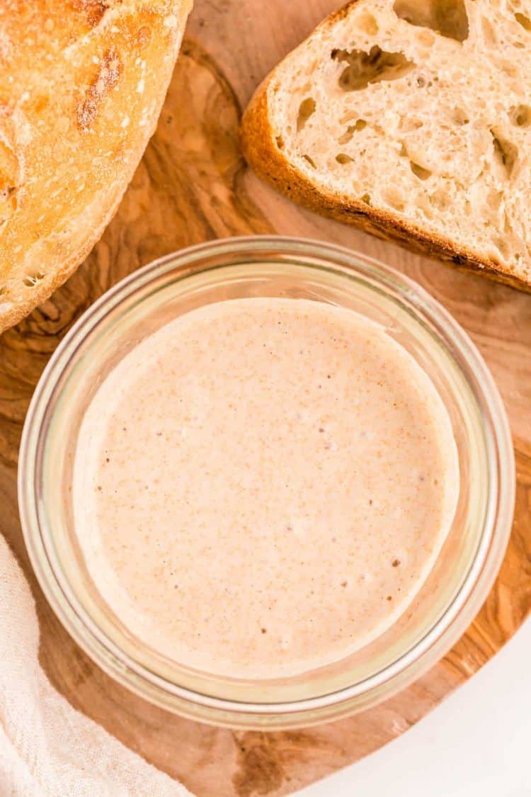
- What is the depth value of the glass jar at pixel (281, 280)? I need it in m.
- Looks like 0.30 m.
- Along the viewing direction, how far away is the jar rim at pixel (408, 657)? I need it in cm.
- Somewhere near 30 cm.
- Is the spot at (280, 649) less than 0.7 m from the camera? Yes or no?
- Yes
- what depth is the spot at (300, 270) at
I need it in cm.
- The camera is 30 cm from the spot at (300, 270).
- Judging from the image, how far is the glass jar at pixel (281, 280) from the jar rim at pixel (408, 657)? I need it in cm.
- I'd say 8 cm.
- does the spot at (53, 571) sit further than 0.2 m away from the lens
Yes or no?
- Yes
